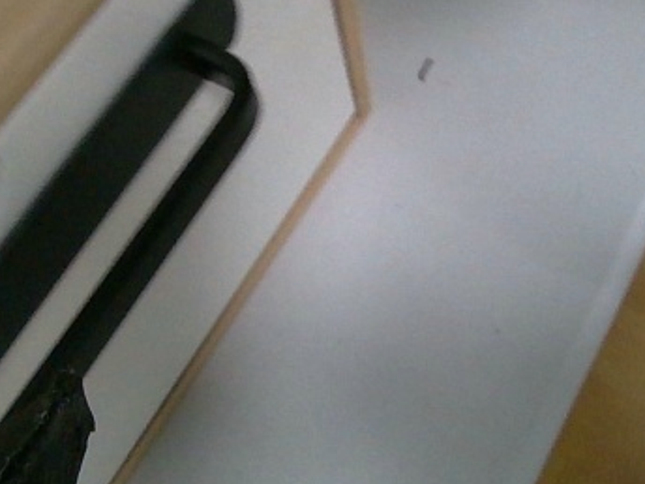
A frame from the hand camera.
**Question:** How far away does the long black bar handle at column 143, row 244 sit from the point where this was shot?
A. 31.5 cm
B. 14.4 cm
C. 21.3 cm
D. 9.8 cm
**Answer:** C

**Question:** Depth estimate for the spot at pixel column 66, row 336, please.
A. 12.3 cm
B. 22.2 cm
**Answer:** B

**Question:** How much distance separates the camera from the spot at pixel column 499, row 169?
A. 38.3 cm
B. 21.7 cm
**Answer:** A

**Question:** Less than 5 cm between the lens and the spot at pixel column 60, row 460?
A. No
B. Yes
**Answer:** A

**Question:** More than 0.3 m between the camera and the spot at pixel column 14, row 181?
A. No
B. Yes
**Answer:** A

